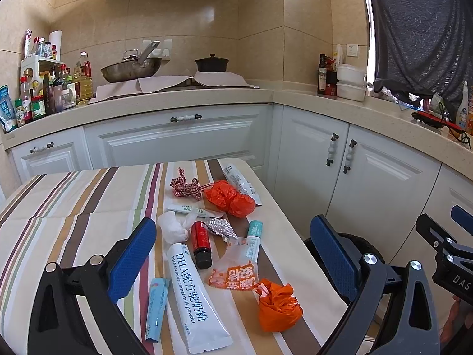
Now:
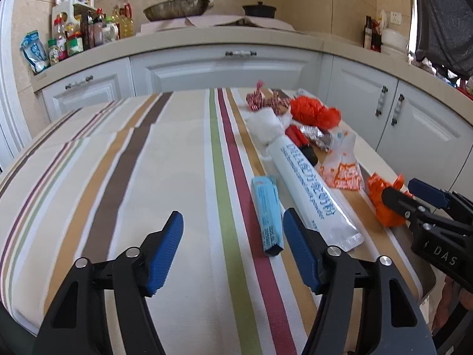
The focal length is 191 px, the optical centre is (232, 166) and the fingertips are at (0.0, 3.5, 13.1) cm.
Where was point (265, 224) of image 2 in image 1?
[147, 322]
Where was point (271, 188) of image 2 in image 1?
[161, 291]
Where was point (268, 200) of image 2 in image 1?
[154, 303]
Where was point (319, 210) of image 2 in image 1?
[191, 316]
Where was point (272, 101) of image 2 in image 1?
[192, 187]
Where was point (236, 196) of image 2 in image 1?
[137, 294]
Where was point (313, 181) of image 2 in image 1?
[191, 290]
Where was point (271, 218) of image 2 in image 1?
[151, 319]
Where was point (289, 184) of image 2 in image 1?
[175, 290]
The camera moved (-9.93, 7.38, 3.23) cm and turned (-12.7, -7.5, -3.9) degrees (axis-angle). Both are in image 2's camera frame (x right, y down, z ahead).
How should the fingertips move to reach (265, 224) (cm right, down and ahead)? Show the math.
Match in image 1: (147, 322)
Lens distortion: too large to triangulate
Depth by eye ~ 13.8 cm
Right of the camera ~ 2.5 cm
Down from the camera ~ 4.4 cm
Offset = (right, down, depth) - fingertips = (2.5, 4.4, 13.8) - (0.0, 3.5, 13.1) = (2.5, 0.9, 0.7) cm
Between the fingers? maybe
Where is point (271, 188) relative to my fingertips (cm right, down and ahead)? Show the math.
Match in image 1: (161, 291)
Lens distortion: too large to triangulate
Depth by eye ~ 17.2 cm
Right of the camera = (x - centre x) * depth / focal length = (271 - 232) * 17.2 / 191 = 3.5 cm
Down from the camera = (y - centre y) * depth / focal length = (188 - 166) * 17.2 / 191 = 2.0 cm
Offset = (right, down, depth) - fingertips = (3.5, 2.0, 17.2) - (0.0, 3.5, 13.1) = (3.5, -1.5, 4.1) cm
Between the fingers? no
